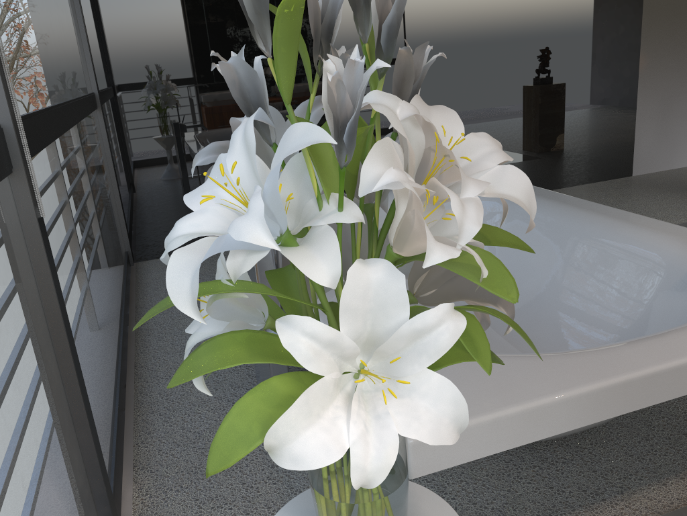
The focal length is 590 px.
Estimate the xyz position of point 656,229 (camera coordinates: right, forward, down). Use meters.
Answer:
(1.05, 2.00, -0.08)

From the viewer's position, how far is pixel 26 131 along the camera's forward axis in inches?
52.3

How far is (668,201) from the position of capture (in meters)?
4.14

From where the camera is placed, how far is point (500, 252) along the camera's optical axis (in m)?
2.66

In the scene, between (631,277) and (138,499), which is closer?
(138,499)

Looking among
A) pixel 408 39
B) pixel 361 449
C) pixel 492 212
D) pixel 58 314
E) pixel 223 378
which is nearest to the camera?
pixel 361 449

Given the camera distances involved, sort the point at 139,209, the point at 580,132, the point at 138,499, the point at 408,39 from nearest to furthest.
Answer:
the point at 138,499 < the point at 139,209 < the point at 408,39 < the point at 580,132

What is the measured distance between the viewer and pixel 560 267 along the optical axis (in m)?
2.30

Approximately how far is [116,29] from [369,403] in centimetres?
351

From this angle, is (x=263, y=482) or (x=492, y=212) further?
(x=492, y=212)

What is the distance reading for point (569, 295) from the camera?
7.28 feet

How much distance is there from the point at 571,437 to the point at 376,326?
4.75ft

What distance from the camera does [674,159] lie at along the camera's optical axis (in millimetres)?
5070

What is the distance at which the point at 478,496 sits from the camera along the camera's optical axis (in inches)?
62.7

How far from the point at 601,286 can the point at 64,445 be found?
1.96 meters

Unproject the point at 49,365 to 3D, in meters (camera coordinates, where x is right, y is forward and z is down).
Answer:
(-1.05, 2.12, 0.40)

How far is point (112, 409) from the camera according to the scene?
2433 millimetres

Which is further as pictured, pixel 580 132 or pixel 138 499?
pixel 580 132

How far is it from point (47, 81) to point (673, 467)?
10.9ft

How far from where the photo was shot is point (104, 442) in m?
2.23

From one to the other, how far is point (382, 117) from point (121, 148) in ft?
5.69

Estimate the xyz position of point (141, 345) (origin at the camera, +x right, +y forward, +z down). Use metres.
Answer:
(-0.91, 2.67, 0.42)

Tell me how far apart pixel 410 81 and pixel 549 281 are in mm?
1813
